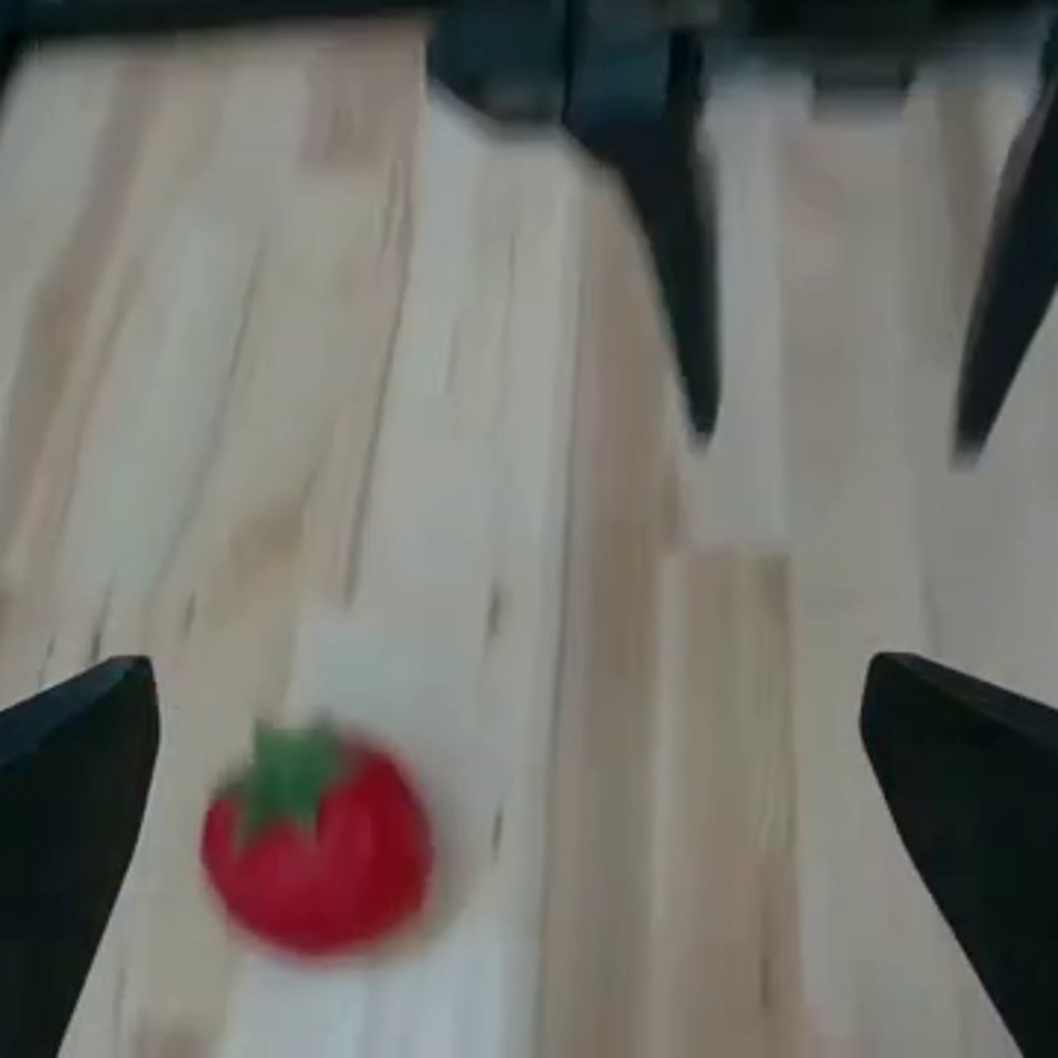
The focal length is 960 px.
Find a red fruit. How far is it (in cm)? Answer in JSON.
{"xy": [312, 841], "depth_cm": 26.2}
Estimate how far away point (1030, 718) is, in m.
0.086
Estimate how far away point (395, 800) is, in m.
0.276
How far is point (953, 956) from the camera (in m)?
0.271
